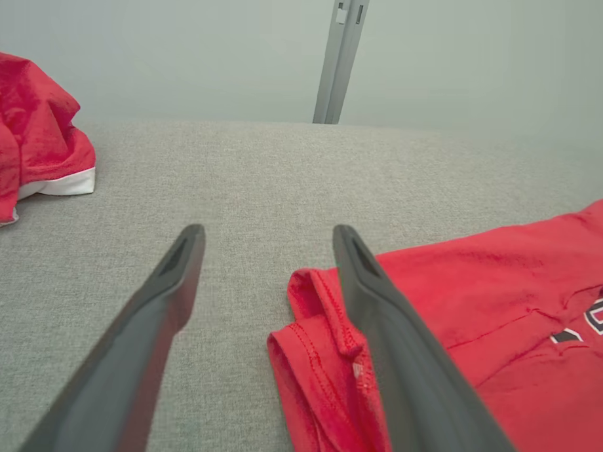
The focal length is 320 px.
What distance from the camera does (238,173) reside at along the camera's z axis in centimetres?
30.9

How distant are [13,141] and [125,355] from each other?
25.2 centimetres

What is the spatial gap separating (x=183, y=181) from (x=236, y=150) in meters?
0.081

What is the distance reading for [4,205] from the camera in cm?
20.6

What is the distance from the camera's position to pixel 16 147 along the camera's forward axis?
0.211 meters

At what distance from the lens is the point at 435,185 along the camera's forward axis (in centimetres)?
35.1

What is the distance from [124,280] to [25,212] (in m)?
0.113

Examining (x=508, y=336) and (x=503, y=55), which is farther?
(x=503, y=55)

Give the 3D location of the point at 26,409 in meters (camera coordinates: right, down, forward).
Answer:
(-0.136, 0.093, 0.141)

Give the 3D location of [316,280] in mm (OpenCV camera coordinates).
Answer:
(9, 32, 193)

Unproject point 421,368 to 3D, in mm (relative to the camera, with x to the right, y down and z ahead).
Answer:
(24, 29, 68)

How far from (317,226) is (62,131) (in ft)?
0.794

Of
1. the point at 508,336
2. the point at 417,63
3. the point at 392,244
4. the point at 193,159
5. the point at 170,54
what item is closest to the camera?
the point at 508,336

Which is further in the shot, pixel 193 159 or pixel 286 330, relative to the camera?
pixel 193 159

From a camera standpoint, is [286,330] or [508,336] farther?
[508,336]

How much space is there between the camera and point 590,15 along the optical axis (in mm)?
762

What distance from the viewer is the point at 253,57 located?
0.643 m

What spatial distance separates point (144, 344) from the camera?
0.065 meters

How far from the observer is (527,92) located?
0.872 metres

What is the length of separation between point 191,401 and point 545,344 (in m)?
0.224

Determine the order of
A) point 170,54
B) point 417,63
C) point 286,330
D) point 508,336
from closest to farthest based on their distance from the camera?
point 286,330 < point 508,336 < point 170,54 < point 417,63

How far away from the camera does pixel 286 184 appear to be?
0.309 meters

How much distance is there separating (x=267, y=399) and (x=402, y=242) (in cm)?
16.6
